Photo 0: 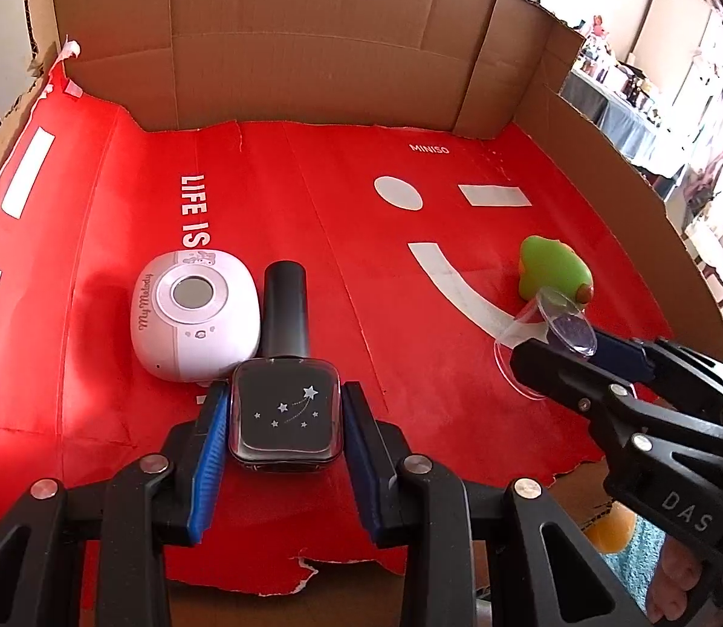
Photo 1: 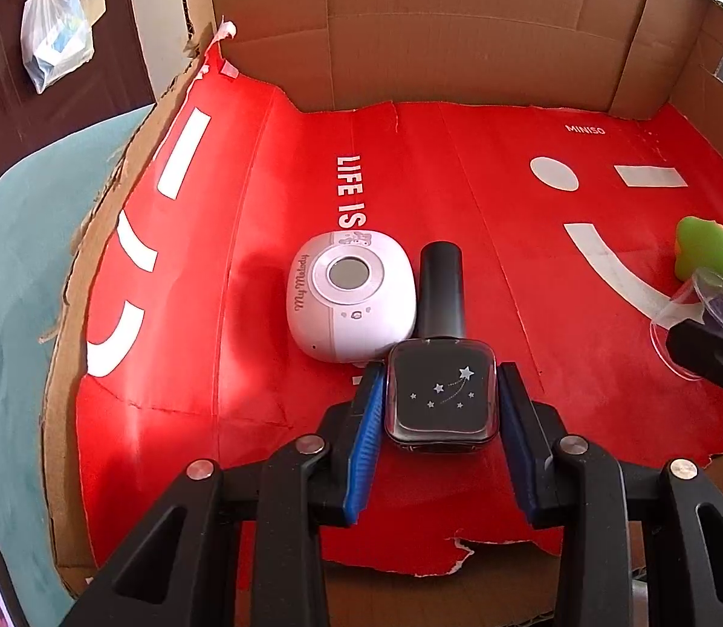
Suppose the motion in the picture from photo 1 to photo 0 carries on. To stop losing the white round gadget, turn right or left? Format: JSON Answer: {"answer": "left"}
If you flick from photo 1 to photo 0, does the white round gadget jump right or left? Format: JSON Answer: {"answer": "left"}
